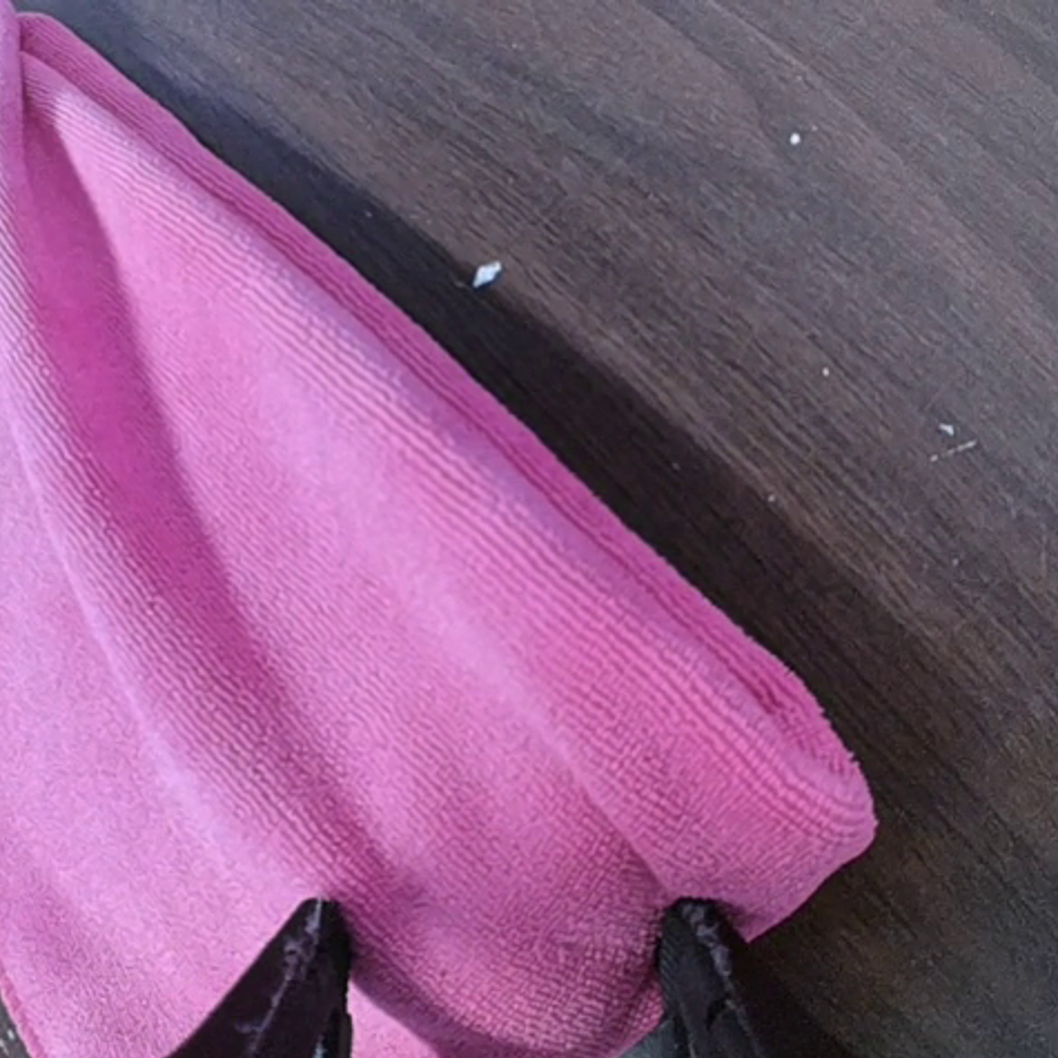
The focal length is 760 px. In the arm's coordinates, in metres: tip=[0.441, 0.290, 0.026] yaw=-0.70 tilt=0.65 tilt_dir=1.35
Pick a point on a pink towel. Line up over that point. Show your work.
Pink towel: pixel (261, 624)
Going straight down, the gripper lands at: (504, 934)
Gap right in the picture ~ -0.034 m
Gap up in the picture ~ 0.043 m
Picture right, in the arm's axes = (cos(yaw), sin(yaw)) = (cos(-0.70), sin(-0.70)) = (0.765, -0.644)
Picture up, in the arm's axes = (-sin(yaw), cos(yaw)) = (0.644, 0.765)
Move = gap right * picture right + gap up * picture up = -0.034 * (0.765, -0.644) + 0.043 * (0.644, 0.765) = (0.002, 0.055) m
Target = tip + move = (0.441, 0.290) + (0.002, 0.055) = (0.443, 0.345) m
Length of the move = sqrt(0.002**2 + 0.055**2) = 0.055 m
Lined up to begin with (within 0.02 m)? 0.055 >= 0.02, so no
